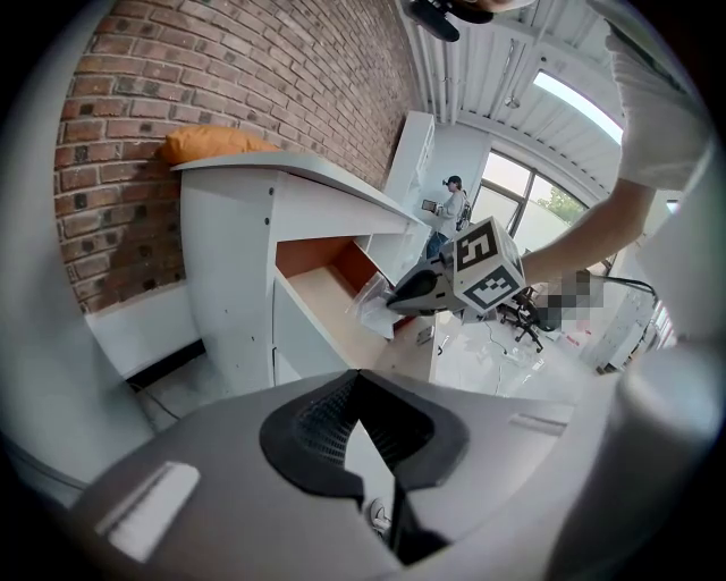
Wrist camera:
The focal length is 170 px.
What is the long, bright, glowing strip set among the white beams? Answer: It is a skylight or light panel in the ceiling.
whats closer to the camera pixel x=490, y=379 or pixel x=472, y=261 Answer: pixel x=472, y=261
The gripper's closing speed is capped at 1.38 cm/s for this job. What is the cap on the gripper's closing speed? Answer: 1.38 cm/s
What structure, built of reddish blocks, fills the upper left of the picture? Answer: Wall
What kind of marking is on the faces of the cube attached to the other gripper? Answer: The faces carry black-and-white square marker patterns.
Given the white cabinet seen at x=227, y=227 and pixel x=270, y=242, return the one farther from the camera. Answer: white cabinet seen at x=227, y=227
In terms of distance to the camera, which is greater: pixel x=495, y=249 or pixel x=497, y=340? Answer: pixel x=497, y=340
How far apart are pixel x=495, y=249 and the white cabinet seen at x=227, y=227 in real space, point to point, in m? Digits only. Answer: 0.341
